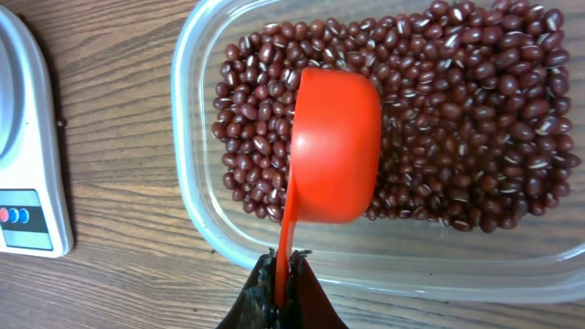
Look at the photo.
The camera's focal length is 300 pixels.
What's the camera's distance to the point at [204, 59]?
12 centimetres
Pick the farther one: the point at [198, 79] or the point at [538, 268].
the point at [538, 268]
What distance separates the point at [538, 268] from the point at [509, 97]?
9 centimetres
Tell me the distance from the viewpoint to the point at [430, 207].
13 centimetres
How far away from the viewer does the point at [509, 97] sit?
11 centimetres
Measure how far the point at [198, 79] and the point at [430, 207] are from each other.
11 centimetres
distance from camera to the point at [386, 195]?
14 centimetres
